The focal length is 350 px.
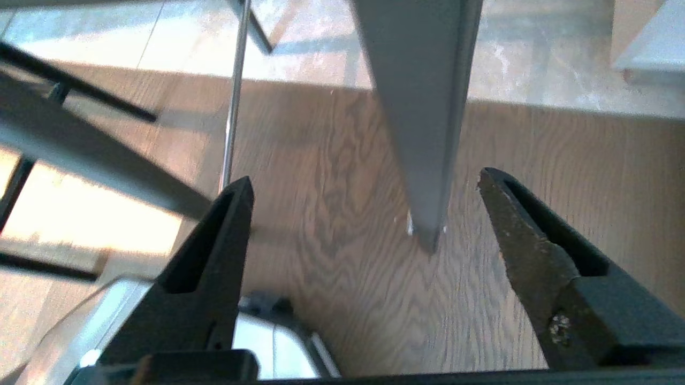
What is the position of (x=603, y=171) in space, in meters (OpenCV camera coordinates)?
(0.419, -0.035, 0.547)

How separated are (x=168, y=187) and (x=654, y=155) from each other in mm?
722

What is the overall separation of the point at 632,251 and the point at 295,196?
55.3cm

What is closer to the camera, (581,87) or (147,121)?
(581,87)

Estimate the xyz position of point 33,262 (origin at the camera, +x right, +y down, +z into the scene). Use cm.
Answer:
(-56.6, 12.6, 62.3)

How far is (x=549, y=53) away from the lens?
624mm

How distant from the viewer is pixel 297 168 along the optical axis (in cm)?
67.5

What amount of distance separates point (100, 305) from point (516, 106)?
700 millimetres

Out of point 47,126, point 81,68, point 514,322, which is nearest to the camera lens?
point 47,126

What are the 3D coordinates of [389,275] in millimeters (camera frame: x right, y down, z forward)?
(76, 136, 577)

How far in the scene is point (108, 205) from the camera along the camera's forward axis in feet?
2.478

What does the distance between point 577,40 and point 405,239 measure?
1.576 feet

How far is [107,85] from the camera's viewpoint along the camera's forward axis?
86.4cm

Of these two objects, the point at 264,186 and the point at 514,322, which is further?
the point at 264,186

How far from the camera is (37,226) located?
0.783 metres

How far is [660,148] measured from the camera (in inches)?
21.13

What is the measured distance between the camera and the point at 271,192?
673 millimetres

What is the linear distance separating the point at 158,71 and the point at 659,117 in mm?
1023

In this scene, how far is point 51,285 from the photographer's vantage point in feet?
2.448

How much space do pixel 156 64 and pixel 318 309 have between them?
715 millimetres

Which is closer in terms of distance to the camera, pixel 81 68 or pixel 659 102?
pixel 659 102

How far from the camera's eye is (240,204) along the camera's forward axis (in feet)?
0.295

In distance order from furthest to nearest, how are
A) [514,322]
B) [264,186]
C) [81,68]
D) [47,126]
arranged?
[81,68] → [264,186] → [514,322] → [47,126]
